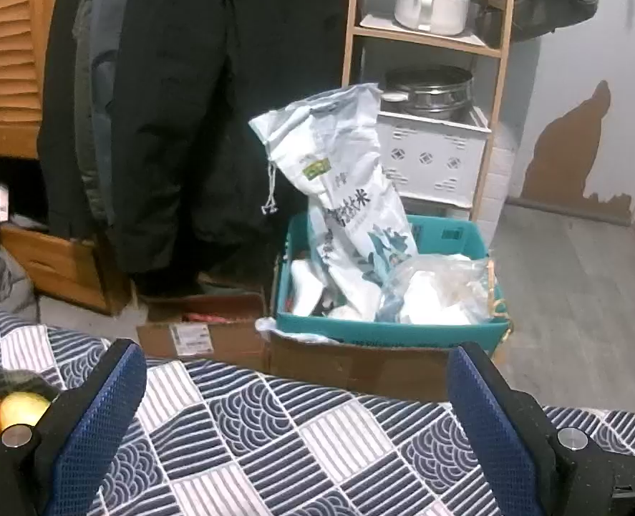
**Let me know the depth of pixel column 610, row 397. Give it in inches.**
36.4 in.

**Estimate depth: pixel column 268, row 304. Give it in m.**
0.899 m.

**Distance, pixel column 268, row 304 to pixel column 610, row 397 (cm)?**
90.6 cm.

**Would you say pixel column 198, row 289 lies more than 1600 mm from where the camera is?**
No.

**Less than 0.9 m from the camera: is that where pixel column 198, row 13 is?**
Yes.

